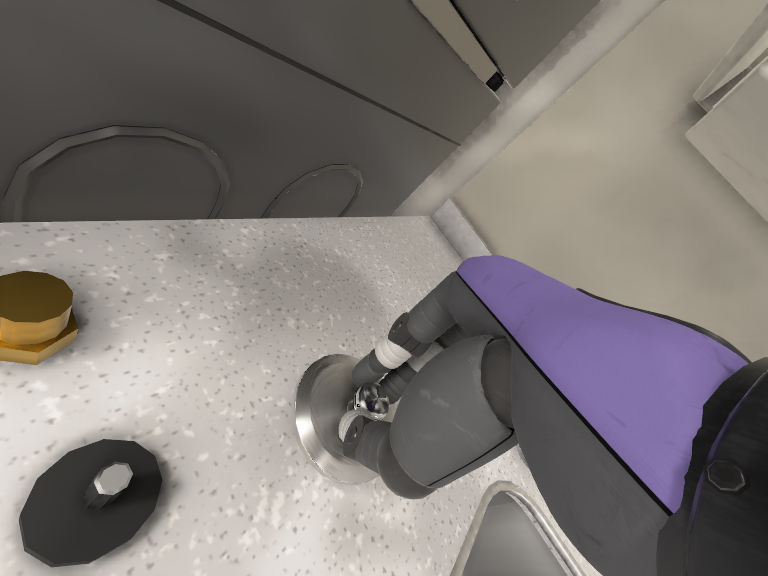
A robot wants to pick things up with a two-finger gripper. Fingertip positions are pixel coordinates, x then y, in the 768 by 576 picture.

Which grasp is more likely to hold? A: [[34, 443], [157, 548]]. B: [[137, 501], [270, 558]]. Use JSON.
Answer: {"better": "A", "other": "slips"}

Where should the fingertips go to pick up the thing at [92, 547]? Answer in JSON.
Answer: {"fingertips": [[14, 455], [172, 532]]}

